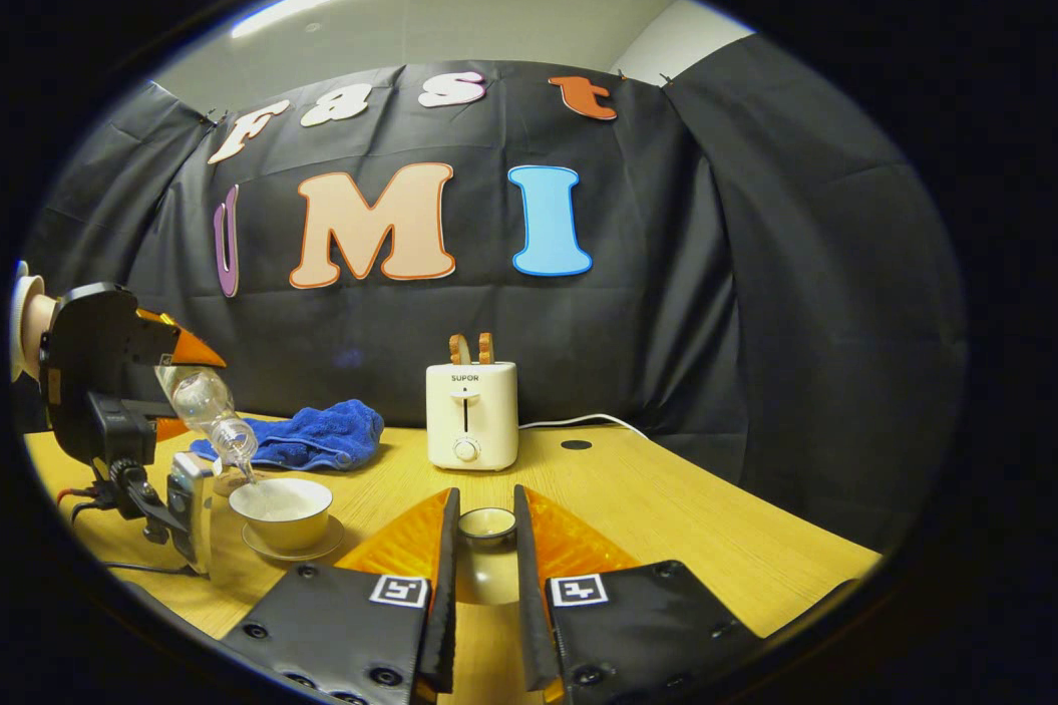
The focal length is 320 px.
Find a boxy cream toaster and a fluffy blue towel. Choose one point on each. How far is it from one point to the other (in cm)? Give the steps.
Boxy cream toaster: pixel (470, 387), depth ~ 43.7 cm
Fluffy blue towel: pixel (327, 437), depth ~ 43.5 cm
Offset in the image plane ~ 24.3 cm
Depth offset = 43.7 - 43.5 = 0.2 cm
Total distance = sqrt(offset in the image plane**2 + depth offset**2) = sqrt(24.3**2 + 0.2**2) = 24.3 cm
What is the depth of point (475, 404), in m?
0.437
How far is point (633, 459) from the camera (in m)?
0.448
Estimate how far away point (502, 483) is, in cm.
39.9
